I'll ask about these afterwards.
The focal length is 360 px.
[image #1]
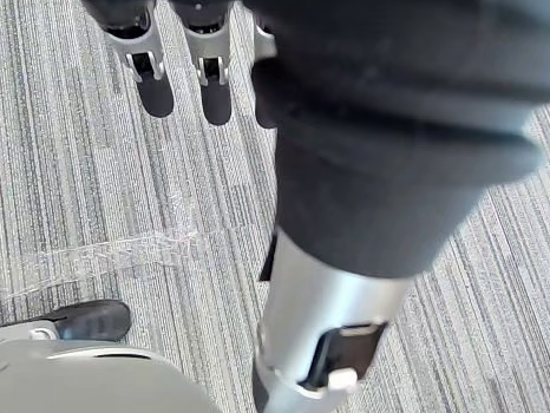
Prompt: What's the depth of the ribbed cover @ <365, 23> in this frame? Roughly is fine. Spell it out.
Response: Four centimetres

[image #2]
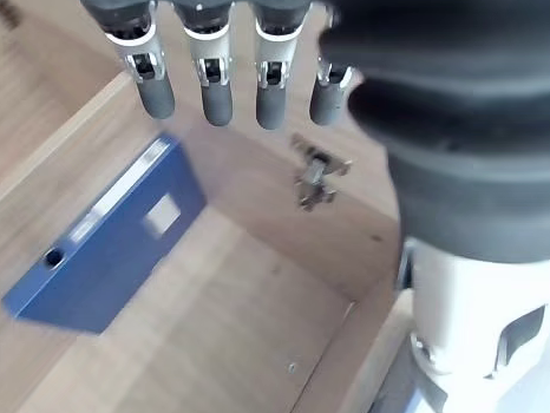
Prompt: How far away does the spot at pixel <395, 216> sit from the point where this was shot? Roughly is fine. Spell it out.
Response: Thirty-three centimetres

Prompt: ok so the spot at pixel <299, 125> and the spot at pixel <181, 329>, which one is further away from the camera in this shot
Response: The spot at pixel <181, 329>

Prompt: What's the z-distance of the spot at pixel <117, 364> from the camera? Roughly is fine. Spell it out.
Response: Fifty-four centimetres

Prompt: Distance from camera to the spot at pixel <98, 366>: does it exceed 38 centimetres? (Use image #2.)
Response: Yes

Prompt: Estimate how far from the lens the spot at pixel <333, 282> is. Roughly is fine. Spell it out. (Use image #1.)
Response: Seven centimetres

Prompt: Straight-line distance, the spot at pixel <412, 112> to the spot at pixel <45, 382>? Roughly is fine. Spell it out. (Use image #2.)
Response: Sixty-three centimetres

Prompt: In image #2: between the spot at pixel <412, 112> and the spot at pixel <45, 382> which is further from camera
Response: The spot at pixel <45, 382>

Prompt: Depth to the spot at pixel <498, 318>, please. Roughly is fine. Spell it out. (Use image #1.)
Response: Eighty-seven centimetres

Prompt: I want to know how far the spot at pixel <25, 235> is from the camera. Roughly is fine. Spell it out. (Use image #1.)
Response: Fifty-six centimetres

